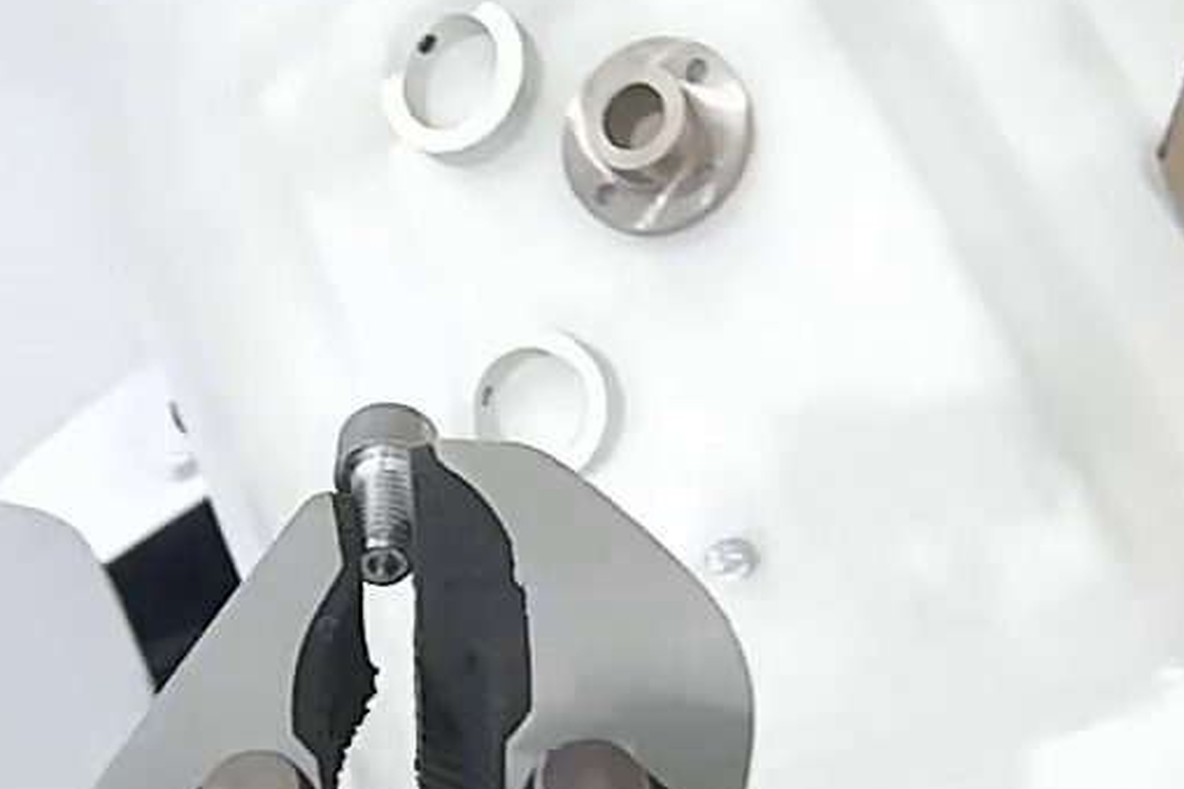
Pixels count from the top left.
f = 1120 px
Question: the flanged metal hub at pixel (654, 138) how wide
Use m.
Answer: about 0.058 m

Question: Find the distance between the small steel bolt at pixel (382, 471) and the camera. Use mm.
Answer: about 129 mm

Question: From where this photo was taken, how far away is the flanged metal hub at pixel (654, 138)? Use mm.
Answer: about 305 mm

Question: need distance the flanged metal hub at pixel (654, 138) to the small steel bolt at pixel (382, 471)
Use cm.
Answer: about 21.2 cm

